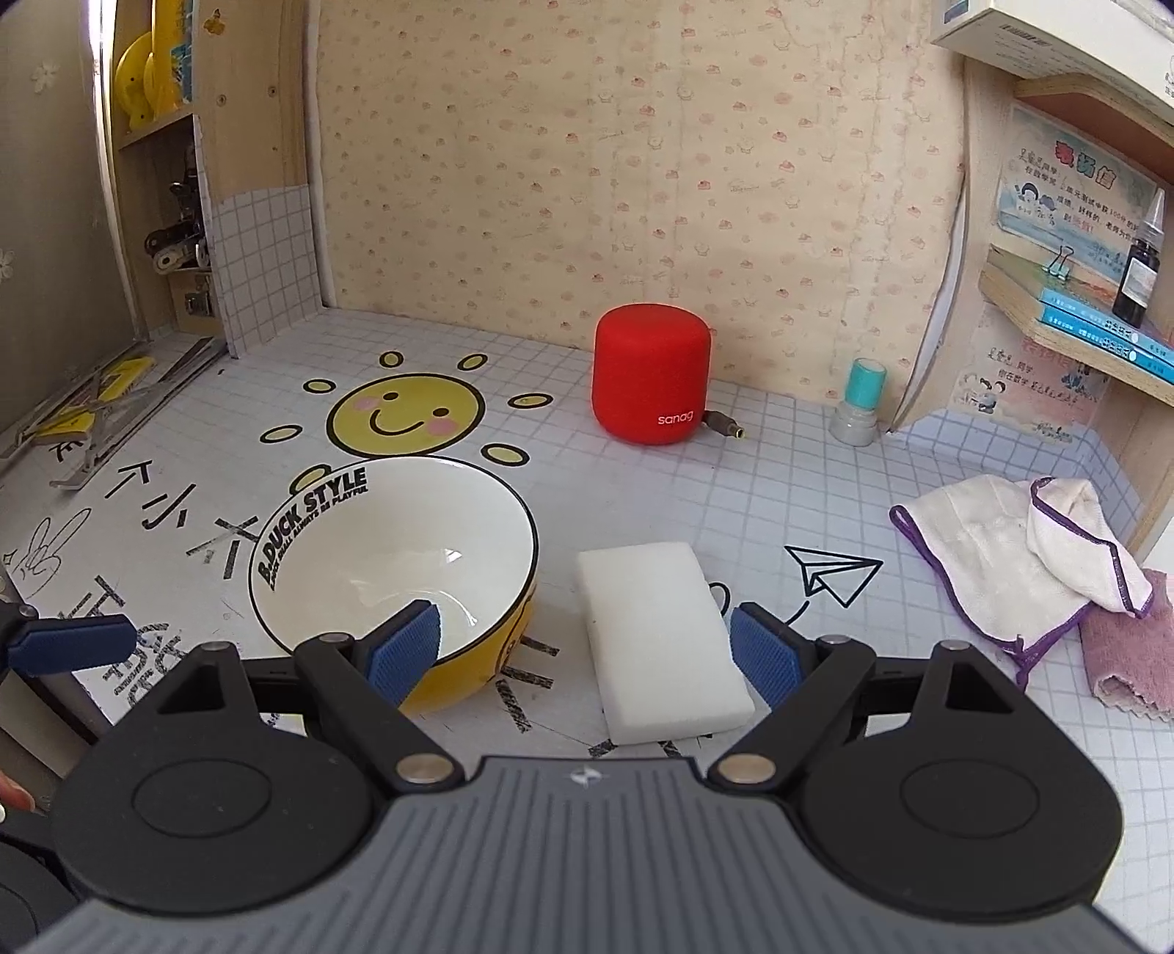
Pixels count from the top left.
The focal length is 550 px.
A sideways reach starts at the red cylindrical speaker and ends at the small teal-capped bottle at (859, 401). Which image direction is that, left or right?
Right.
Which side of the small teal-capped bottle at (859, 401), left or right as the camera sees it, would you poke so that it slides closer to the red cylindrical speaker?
Right.
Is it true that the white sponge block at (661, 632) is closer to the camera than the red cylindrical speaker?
Yes.
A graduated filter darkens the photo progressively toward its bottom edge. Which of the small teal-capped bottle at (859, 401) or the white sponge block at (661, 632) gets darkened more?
The white sponge block.
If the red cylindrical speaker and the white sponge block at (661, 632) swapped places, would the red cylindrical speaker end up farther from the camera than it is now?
No.
